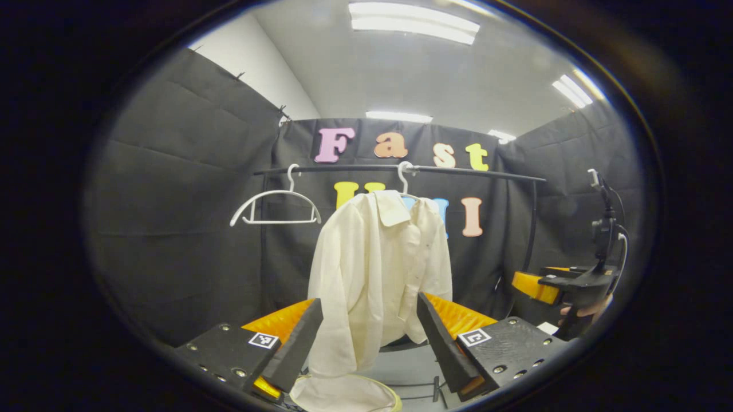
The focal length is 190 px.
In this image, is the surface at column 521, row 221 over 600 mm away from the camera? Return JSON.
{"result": true}
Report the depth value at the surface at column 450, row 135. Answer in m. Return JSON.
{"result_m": 1.223}
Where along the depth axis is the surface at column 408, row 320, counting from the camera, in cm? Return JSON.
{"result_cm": 48.6}
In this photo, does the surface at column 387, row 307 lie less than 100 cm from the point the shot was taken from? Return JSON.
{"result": true}
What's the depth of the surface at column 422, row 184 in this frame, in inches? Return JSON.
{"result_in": 45.1}
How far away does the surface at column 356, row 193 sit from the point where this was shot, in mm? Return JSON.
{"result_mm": 1211}
